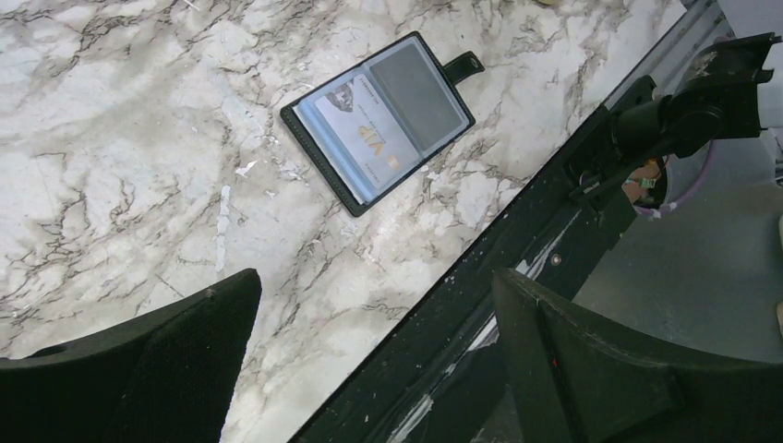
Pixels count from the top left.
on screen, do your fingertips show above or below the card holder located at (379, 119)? below
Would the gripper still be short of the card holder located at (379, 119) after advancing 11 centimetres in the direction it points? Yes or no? yes
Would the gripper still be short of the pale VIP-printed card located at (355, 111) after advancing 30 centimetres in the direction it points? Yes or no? no
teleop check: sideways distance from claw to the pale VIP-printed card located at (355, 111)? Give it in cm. left: 2.4 centimetres
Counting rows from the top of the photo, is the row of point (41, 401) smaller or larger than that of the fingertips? larger
